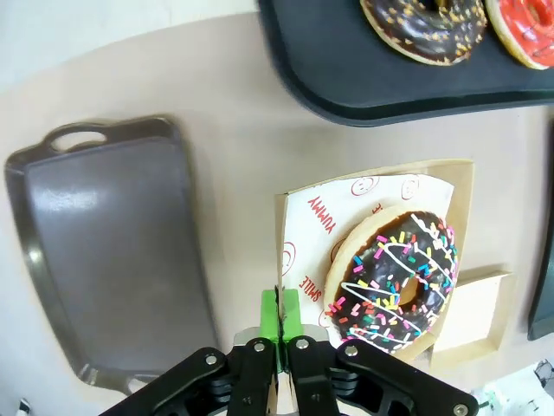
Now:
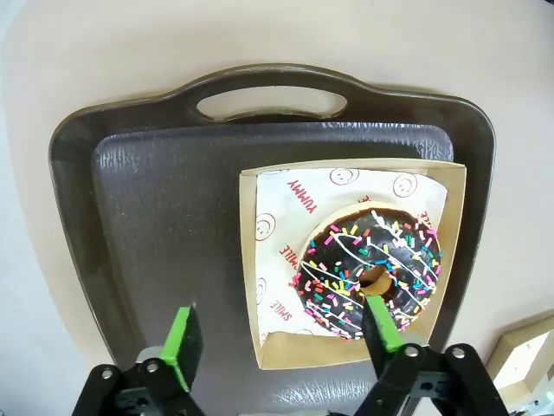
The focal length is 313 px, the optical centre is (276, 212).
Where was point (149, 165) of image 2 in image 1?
[43, 177]
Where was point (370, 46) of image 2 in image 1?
[122, 101]
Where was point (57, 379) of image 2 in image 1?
[16, 323]
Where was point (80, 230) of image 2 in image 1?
[17, 211]
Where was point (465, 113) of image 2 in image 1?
[164, 124]
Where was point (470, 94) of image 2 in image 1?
[185, 110]
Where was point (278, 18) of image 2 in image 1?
[83, 98]
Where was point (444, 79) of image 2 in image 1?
[165, 106]
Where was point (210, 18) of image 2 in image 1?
[60, 104]
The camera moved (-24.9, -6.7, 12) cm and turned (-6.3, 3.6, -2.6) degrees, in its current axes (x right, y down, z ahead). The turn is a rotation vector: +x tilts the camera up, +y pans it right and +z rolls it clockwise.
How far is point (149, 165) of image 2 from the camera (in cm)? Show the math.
Match in image 1: (43, 177)
Lens distortion: too large to triangulate
Depth ≈ 19.1 cm
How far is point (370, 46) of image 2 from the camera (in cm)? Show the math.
Match in image 1: (122, 101)
Lens distortion: too large to triangulate
Depth ≈ 17.0 cm
